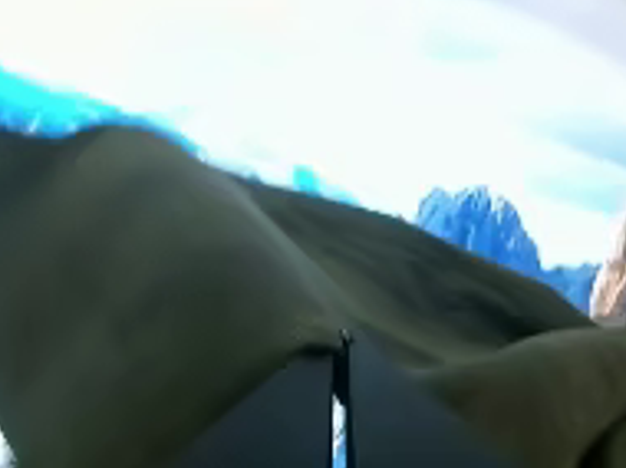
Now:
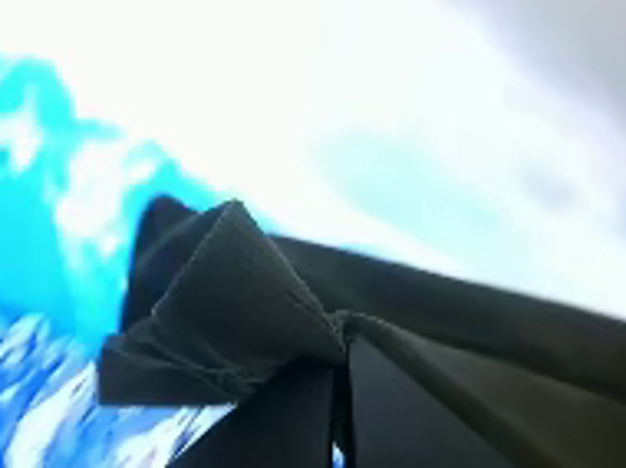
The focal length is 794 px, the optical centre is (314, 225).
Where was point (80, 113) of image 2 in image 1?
out of view
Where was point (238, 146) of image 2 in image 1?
[37, 29]
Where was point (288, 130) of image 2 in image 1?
[78, 7]
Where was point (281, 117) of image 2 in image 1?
out of view
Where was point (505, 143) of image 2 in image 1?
out of view
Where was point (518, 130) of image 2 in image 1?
out of view
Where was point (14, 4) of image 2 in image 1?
out of view
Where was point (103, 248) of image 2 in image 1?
out of view
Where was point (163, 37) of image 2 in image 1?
out of view
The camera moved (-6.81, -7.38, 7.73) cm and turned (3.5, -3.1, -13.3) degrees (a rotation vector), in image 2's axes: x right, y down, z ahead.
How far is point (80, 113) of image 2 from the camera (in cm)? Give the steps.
Match in image 1: out of view, so can't triangulate
Estimated depth ~ 36.2 cm
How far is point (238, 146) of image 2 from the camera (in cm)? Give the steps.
Match in image 1: (37, 29)
Lens distortion: small
Without the rotation = (37, 29) rotated by (-3.5, 3.1, 13.3) degrees = (133, 30)
Parallax in y = 30 - 146 = -116 px
Pixels from centre = 30 - 225 = -195 px
Depth = (focal length * move down - pixels from centre * move ahead) / parallax = (794 * (-7.38) - (-195) * 7.73) / (-116) = (-5859.72 - (-1507.35)) / (-116) = -4352.37 / (-116) = 37.5 cm
